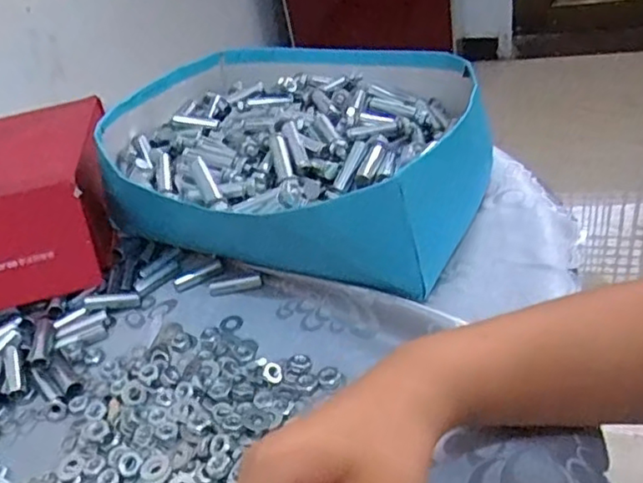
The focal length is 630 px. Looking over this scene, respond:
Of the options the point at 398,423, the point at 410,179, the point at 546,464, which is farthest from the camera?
the point at 410,179

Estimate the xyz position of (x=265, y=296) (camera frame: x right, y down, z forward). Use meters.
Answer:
(-0.041, 0.040, 0.463)

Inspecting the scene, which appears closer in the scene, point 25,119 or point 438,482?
point 438,482

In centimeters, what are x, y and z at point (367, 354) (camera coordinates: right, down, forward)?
(2.9, 7.3, 40.6)

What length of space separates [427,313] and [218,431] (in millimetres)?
146

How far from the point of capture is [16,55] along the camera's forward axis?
113.1 cm

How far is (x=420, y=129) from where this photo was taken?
1.655ft

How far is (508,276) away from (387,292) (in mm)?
89

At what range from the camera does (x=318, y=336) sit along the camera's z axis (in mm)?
420

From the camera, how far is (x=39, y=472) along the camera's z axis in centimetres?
36.5

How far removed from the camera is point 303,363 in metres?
0.397

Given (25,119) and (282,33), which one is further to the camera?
(282,33)

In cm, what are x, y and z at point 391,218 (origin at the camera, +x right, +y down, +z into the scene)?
(4.3, -1.4, 38.9)

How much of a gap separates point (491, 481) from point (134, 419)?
0.207 meters

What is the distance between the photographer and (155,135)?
56.0 cm

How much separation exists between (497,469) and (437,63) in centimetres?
35.2

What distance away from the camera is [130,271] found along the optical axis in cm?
49.0

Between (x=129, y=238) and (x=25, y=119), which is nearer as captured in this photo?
(x=129, y=238)

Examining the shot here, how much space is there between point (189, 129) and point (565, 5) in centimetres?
251.1

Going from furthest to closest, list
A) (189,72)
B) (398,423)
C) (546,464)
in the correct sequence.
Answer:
(189,72) > (546,464) > (398,423)

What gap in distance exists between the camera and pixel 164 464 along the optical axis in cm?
35.0

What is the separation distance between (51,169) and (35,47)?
80.5 cm

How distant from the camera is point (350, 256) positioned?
0.407 m
